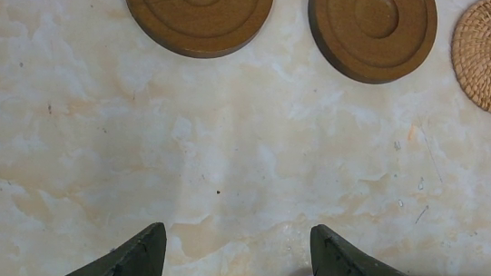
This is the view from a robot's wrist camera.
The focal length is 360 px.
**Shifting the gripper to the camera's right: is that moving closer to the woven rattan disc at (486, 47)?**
yes

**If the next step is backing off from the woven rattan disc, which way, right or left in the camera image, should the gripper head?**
left

